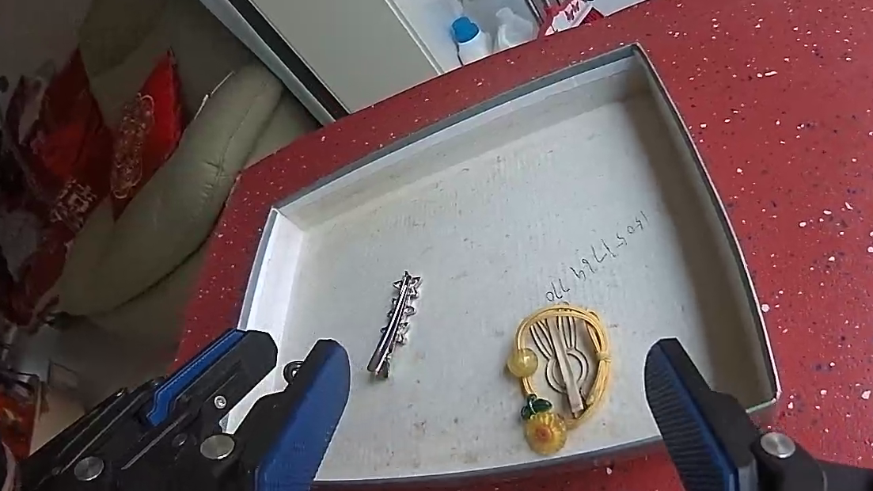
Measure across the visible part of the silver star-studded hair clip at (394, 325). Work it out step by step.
Physical size ≈ 6.3 cm
Opposite edges: (378, 378), (411, 274)
Apparent size = sqrt((411 - 378)^2 + (378 - 274)^2) = 109 px
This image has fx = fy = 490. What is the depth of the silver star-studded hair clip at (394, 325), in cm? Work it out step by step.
Depth = focal length * physical size / apparent size = 490 * 6.3 / 109 = 28.3 cm
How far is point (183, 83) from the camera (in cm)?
119.8
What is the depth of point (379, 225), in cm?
33.1
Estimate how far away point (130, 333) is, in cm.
116.0
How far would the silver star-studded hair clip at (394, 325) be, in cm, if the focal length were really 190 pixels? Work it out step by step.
Depth = focal length * physical size / apparent size = 190 * 6.3 / 109 = 11.0 cm
